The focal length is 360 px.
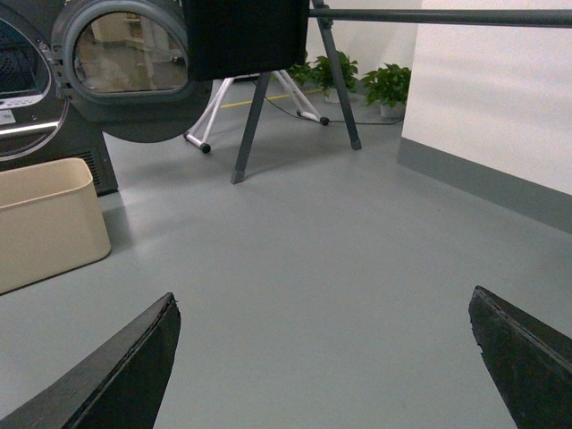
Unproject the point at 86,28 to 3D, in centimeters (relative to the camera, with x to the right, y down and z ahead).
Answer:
(-59.7, -57.0, 105.2)

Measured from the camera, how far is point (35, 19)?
38.50 inches

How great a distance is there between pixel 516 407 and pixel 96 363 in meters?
0.094

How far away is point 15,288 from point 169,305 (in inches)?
42.03

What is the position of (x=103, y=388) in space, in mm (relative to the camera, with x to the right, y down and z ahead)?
(-34, 32, 66)

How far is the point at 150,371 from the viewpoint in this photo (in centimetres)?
8.2

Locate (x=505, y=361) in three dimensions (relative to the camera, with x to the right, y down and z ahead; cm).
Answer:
(5.2, 3.4, 8.4)

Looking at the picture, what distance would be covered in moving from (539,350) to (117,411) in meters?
0.088

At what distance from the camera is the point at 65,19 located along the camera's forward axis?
99.2 cm

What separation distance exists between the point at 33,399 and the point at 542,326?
0.104 metres

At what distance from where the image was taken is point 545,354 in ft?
0.239

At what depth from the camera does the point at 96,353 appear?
0.238 feet

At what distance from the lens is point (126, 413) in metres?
0.073

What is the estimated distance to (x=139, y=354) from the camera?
0.077 metres

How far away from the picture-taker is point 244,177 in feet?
4.751

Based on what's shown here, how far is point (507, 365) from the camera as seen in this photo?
84 mm
